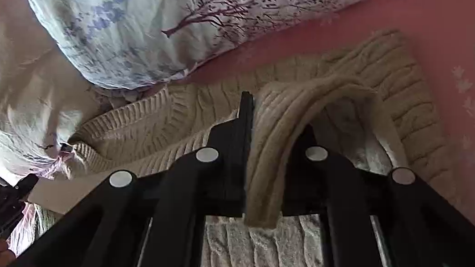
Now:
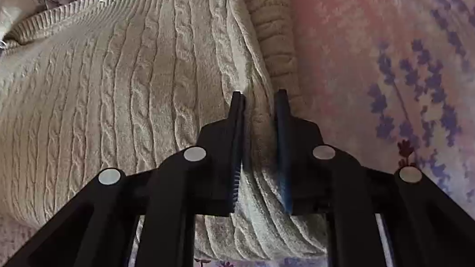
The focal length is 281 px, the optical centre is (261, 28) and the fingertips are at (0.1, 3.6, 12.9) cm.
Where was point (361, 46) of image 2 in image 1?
out of view
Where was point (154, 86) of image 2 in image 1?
[281, 240]
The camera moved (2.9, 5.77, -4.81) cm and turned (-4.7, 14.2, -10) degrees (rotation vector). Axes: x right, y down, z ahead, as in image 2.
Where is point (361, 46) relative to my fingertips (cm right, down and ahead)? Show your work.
Same point in image 1: out of view, so can't triangulate
Depth by eye ≈ 15.4 cm
Right of the camera ≈ 5.8 cm
Down from the camera ≈ 1.0 cm
From the fingertips = (right, down, depth) − fingertips = (5.8, 1.0, 15.4) − (0.1, 3.6, 12.9) = (5.7, -2.6, 2.5) cm
Is that point where the fingertips would close? no
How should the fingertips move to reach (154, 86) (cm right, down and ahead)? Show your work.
Same point in image 1: (281, 240)
Lens distortion: too large to triangulate
Depth by eye ≈ 14.9 cm
Right of the camera ≈ -6.1 cm
Down from the camera ≈ 3.3 cm
From the fingertips = (right, down, depth) − fingertips = (-6.1, 3.3, 14.9) − (0.1, 3.6, 12.9) = (-6.2, -0.3, 2.0) cm
Is that point where the fingertips would close? no
